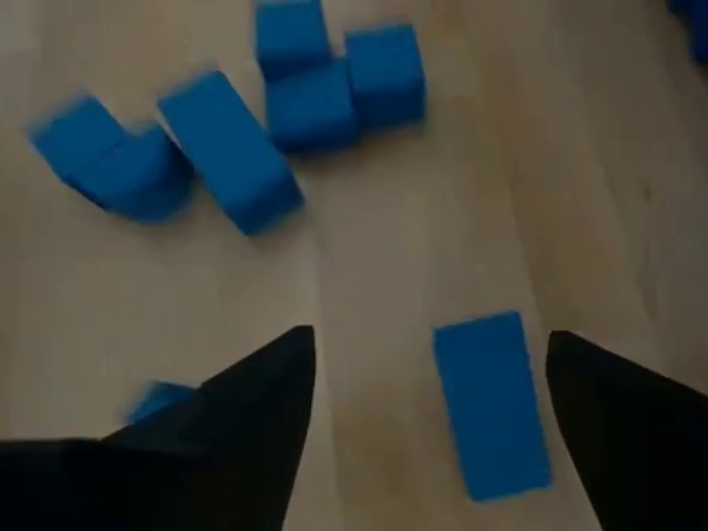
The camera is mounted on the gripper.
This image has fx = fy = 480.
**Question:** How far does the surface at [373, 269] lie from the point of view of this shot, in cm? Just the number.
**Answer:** 19.7

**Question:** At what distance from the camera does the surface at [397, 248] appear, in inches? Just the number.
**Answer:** 7.8

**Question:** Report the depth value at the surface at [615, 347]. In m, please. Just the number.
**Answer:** 0.177

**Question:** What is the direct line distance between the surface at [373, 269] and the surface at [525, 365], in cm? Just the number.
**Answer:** 7.1

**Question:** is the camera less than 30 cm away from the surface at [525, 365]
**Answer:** Yep.

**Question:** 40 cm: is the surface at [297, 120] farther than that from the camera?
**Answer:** Nope.

